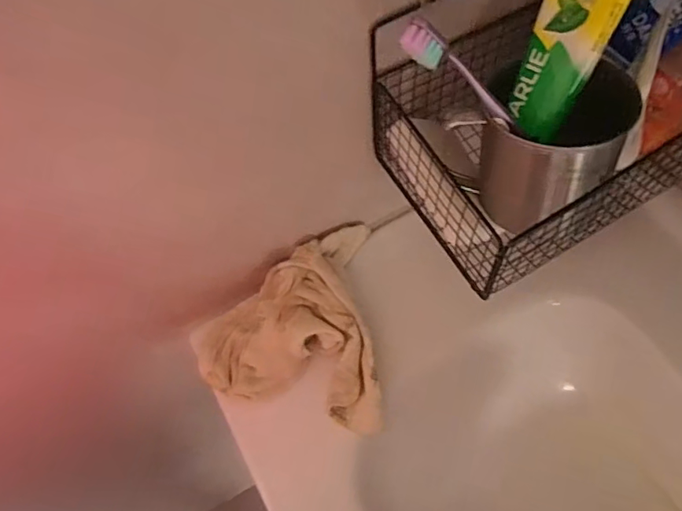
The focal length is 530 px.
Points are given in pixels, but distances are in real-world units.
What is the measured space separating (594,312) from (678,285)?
0.086m

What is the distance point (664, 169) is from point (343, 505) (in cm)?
37.5

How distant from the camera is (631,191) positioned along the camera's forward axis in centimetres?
39.6

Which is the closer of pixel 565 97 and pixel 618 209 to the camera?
pixel 565 97

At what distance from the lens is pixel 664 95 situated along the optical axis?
0.391 metres

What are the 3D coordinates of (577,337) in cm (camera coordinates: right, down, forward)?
(23.3, 8.1, 50.8)

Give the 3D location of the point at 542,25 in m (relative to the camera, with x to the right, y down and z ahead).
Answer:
(0.127, -0.146, 0.328)

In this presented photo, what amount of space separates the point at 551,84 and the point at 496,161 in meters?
0.058

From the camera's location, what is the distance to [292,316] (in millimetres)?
449

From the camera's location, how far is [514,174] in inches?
13.66

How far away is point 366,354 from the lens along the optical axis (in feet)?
1.453

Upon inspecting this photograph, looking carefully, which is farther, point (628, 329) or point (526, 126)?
point (628, 329)

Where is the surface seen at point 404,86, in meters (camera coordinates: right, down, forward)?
(0.047, -0.124, 0.388)

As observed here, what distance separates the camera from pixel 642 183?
39.7 centimetres

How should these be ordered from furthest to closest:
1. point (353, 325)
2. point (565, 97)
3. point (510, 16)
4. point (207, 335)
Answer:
point (207, 335), point (353, 325), point (510, 16), point (565, 97)

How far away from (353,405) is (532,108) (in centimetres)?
27.5

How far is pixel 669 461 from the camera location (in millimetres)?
507

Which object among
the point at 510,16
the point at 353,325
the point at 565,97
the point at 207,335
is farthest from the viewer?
the point at 207,335

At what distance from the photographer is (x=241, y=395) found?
0.459 meters

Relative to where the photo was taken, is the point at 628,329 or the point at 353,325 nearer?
the point at 353,325

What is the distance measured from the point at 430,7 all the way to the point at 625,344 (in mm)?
365

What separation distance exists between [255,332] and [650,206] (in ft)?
1.280

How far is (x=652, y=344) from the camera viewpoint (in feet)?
1.601
